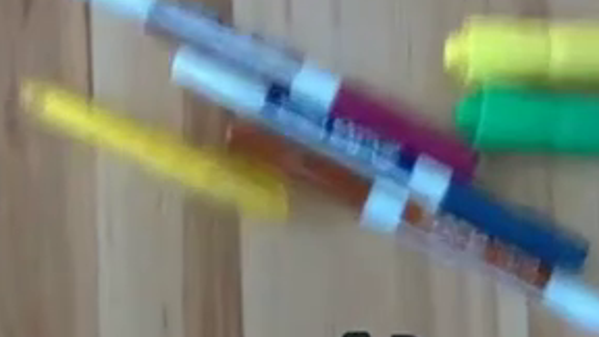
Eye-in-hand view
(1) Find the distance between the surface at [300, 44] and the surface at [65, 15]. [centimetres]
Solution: 7.4 cm
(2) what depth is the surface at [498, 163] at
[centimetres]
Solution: 21.0 cm
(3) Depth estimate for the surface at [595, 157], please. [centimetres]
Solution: 21.0 cm
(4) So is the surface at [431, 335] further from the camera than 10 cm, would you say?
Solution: Yes
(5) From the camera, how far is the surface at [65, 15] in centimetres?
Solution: 22.0 cm
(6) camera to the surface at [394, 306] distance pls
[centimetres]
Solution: 20.4 cm
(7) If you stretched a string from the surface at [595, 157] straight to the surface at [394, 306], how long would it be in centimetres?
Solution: 7.9 cm
